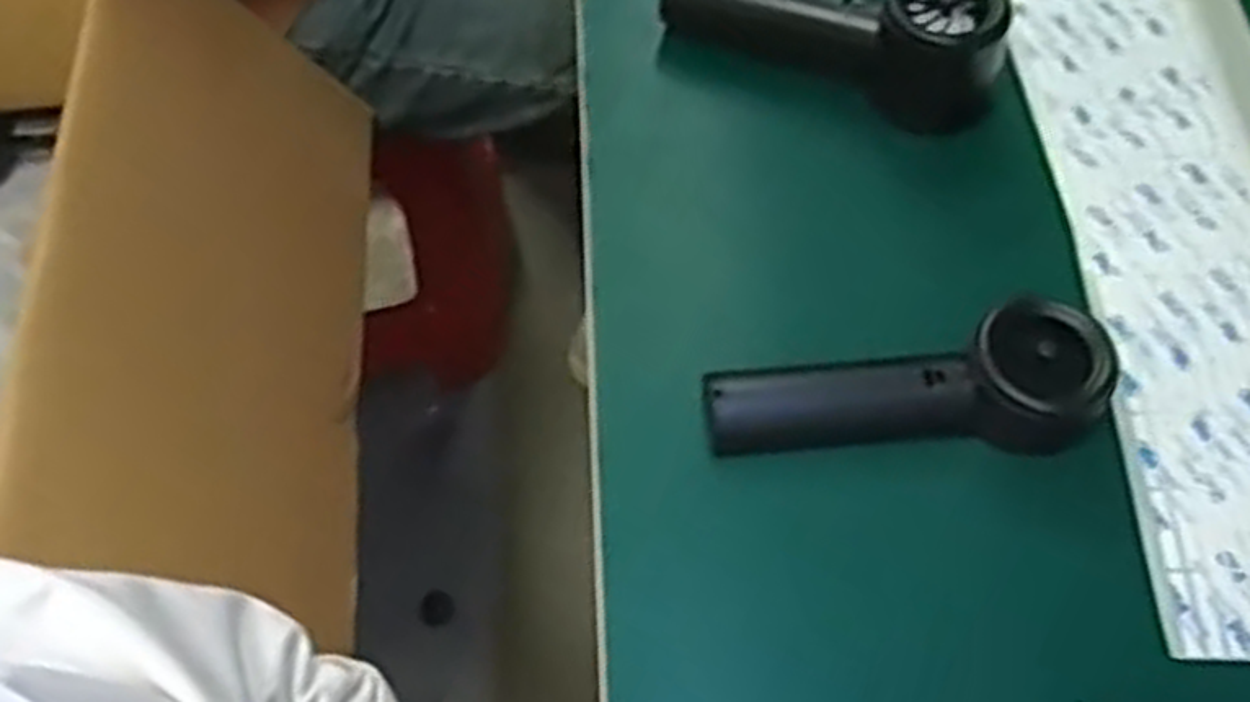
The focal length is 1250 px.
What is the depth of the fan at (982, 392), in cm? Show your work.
Edge pixels: (706, 376), (1118, 376)
Physical size ≈ 16.4 cm
Apparent size = 1118 - 706 = 412 px
Depth = focal length · physical size / apparent size = 1250 · 16.4 / 412 = 49.8 cm
